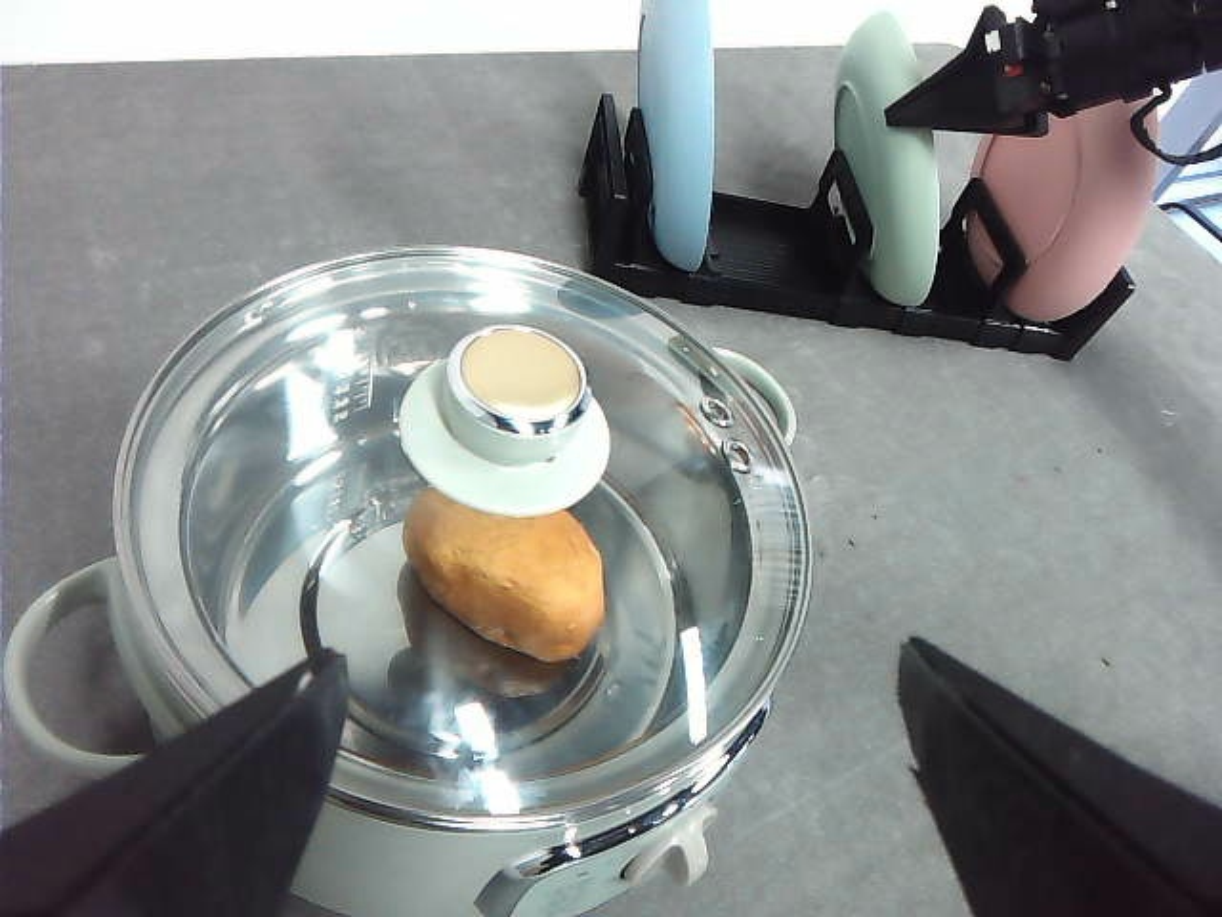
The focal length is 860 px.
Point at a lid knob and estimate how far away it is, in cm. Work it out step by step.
Position in the image: (503, 425)
Edge pixels: (445, 361), (581, 496)
Apparent span = √((581 - 445)² + (496 - 361)²) = 192 px
True span ≈ 6.2 cm
Distance from the camera = focal length · true span / apparent span = 860 · 6.2 / 192 = 27.8 cm
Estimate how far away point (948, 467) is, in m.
0.598
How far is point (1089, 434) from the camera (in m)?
0.662
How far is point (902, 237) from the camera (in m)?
0.584
